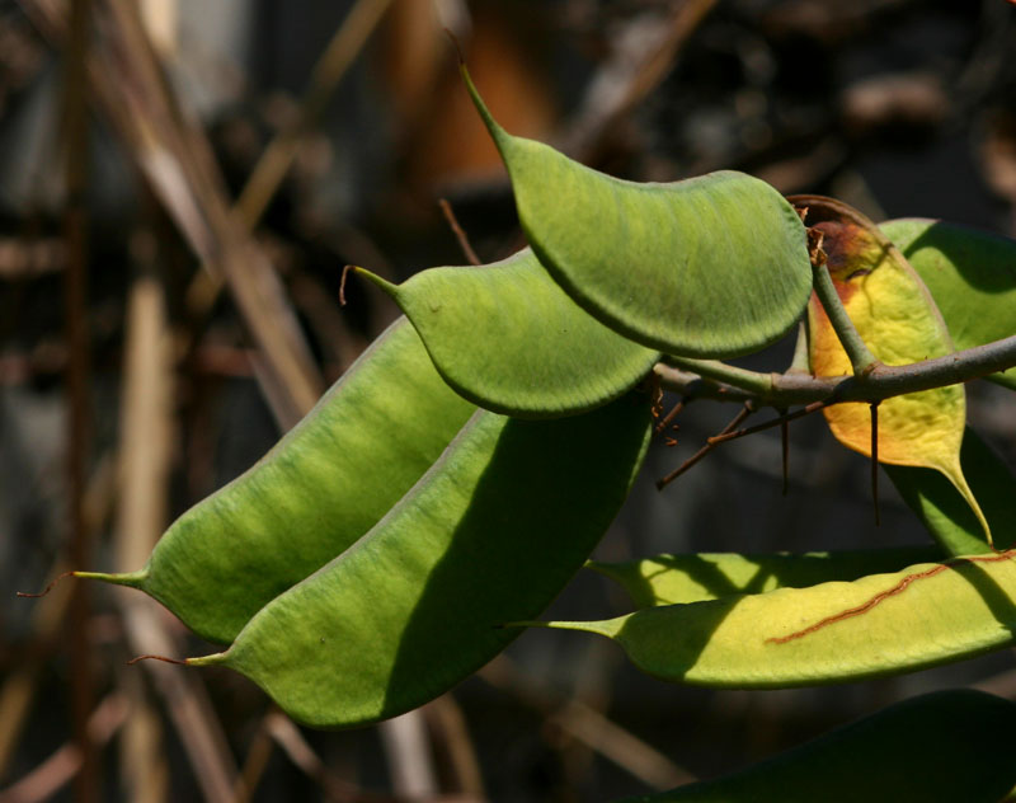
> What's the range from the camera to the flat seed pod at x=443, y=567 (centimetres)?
30.3 centimetres
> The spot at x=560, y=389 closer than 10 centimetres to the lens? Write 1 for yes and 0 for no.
0
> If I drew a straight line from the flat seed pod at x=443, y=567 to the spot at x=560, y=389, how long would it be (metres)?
0.042 metres
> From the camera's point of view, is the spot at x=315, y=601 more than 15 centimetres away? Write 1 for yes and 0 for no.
1
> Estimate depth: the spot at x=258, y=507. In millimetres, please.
321 millimetres
